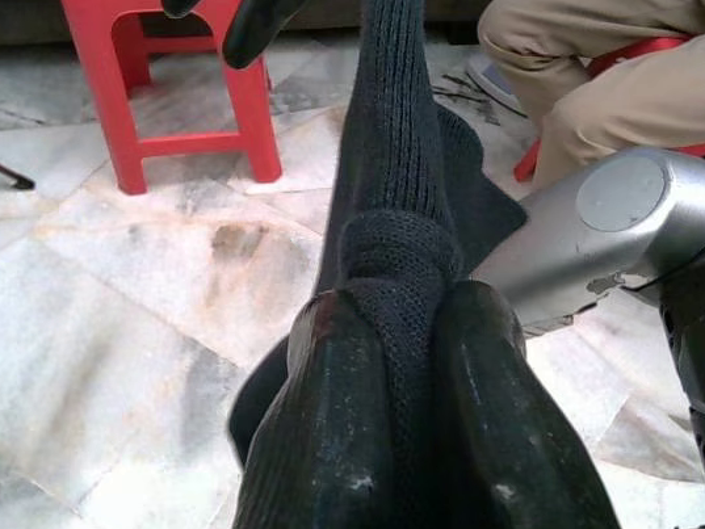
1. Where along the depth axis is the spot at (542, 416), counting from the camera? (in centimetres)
6.1
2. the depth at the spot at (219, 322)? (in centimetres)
96.1
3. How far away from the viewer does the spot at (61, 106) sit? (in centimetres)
121.1
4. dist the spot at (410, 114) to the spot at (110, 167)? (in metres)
1.166
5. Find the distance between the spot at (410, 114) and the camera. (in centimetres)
10.3
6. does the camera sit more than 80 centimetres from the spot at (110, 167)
yes
